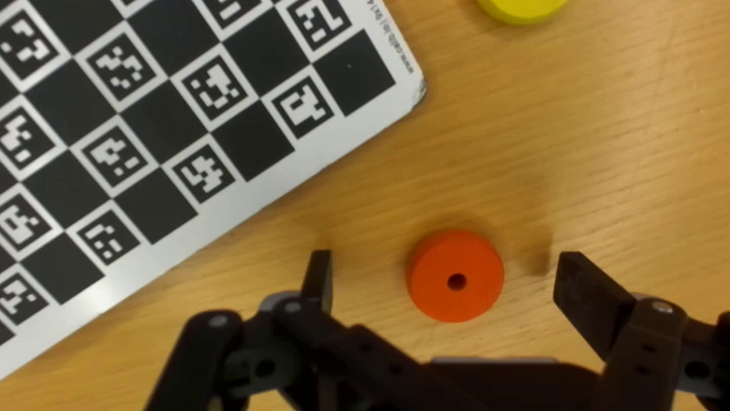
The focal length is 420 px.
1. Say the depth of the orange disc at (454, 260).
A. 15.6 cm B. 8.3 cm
A.
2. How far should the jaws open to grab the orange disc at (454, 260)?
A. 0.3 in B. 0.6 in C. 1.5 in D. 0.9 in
C.
